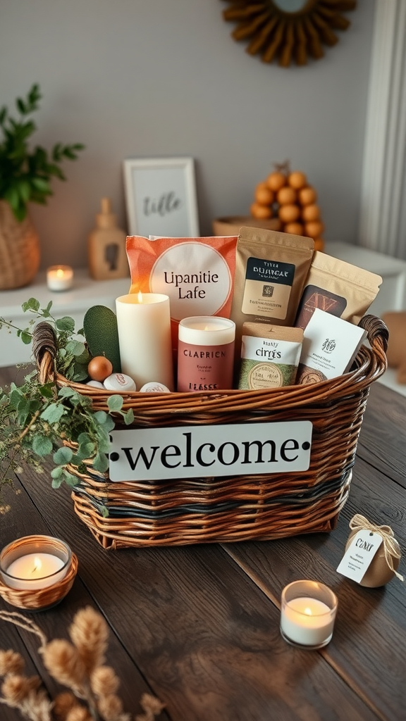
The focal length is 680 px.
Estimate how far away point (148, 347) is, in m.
0.869
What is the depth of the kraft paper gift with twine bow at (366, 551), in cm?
76.7
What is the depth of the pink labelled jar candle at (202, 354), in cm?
84.5
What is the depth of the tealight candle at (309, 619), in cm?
68.8
